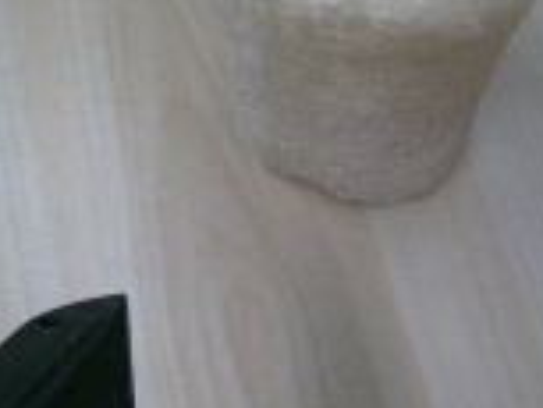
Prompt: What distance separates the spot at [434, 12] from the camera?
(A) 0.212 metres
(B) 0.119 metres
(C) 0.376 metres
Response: B

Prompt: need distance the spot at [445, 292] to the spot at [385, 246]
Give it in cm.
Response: 1.8 centimetres.

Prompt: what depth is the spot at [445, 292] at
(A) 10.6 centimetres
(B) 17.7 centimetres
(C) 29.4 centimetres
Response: B

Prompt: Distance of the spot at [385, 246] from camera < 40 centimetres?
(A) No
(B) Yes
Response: B

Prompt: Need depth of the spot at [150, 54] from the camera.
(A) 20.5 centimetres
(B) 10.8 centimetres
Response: A

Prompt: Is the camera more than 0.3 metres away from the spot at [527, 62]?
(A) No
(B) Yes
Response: A

